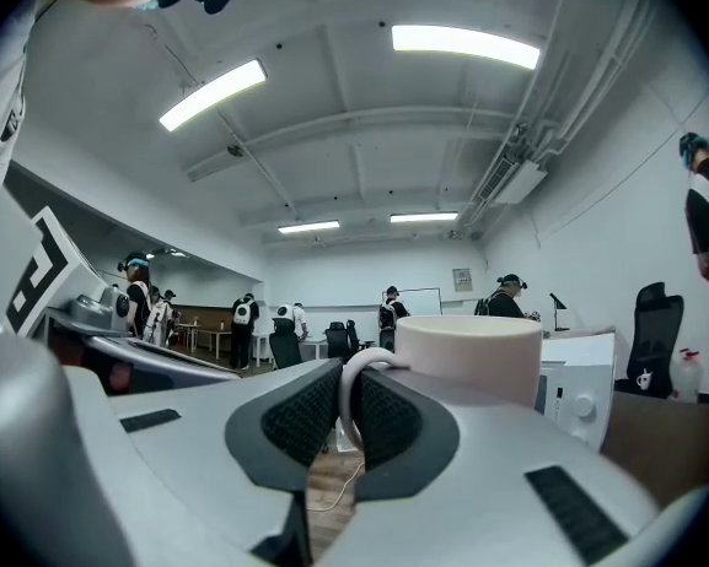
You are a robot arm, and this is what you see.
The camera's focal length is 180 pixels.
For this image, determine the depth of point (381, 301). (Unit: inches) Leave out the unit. 172.7
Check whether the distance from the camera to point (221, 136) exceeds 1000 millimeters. Yes.
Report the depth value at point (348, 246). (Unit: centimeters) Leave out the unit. 474.3
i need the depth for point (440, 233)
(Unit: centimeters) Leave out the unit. 419.7
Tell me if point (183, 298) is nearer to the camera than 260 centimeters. No.
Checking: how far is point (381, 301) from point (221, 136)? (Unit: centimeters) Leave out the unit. 437.0
